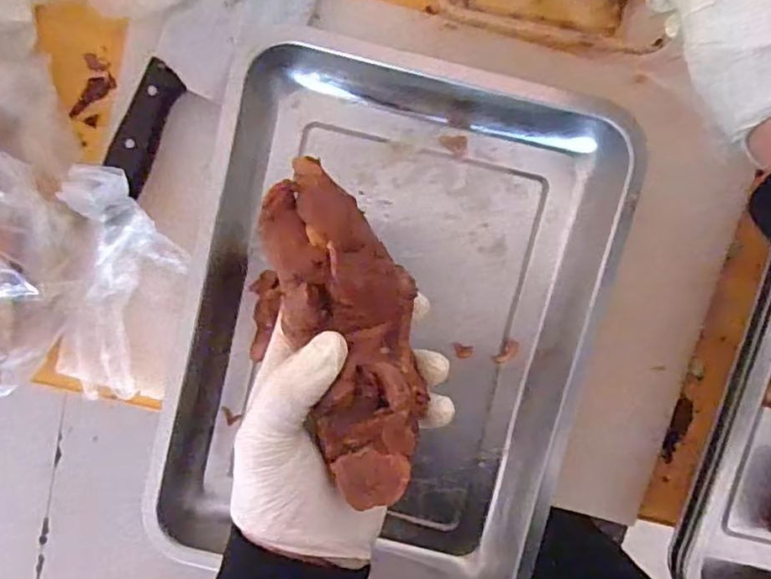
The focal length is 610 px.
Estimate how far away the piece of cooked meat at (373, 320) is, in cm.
29.0
